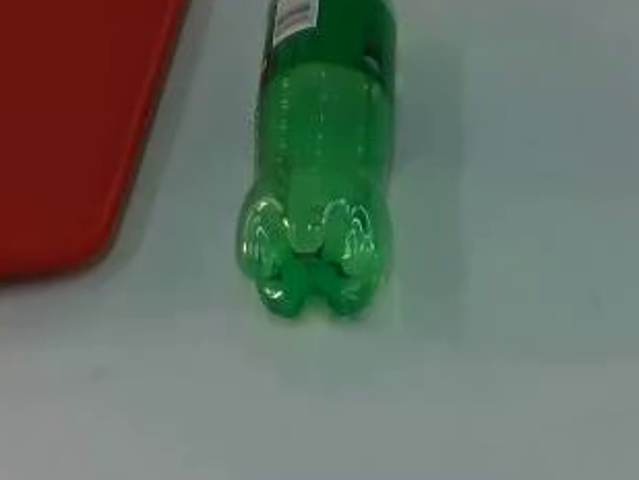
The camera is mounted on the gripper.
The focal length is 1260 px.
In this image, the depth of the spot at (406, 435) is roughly forty-seven centimetres.
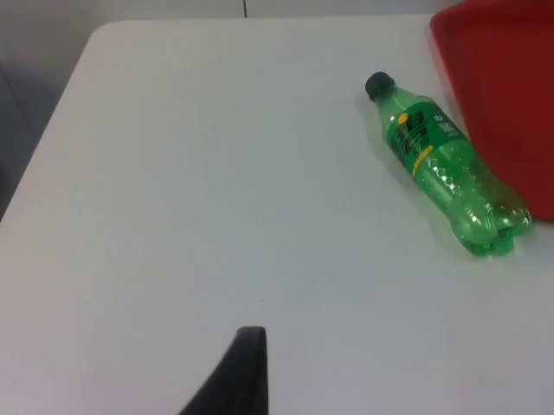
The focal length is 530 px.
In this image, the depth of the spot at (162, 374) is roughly forty-two centimetres.
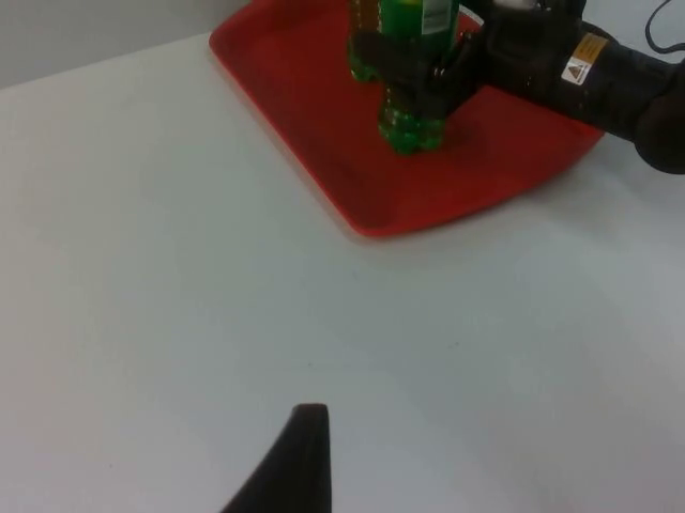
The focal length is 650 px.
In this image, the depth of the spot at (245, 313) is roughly forty-eight centimetres.
